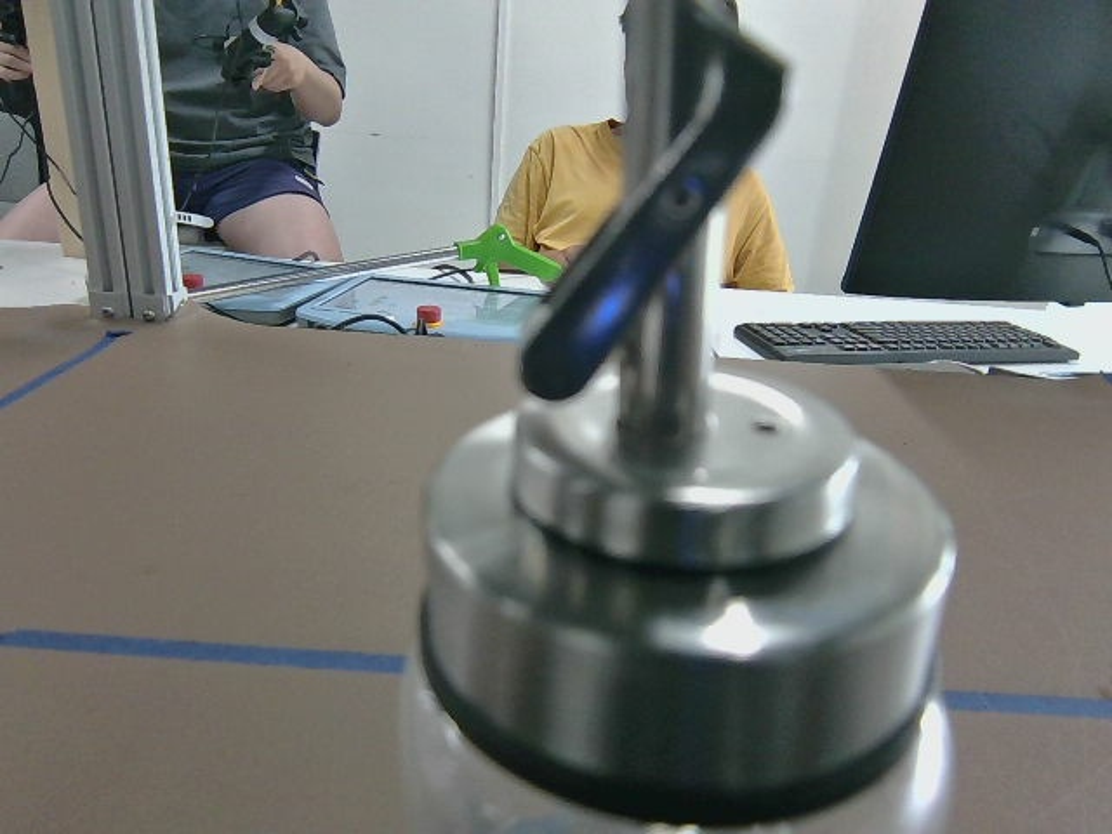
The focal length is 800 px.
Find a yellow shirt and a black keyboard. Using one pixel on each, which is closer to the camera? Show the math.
Yellow shirt: pixel (565, 186), depth ≈ 151.1 cm
Black keyboard: pixel (843, 343), depth ≈ 101.8 cm
Comparison: 101.8 < 151.1
Answer: black keyboard
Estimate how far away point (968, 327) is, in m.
1.134
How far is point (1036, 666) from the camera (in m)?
0.328
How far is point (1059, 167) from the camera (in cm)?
73.6
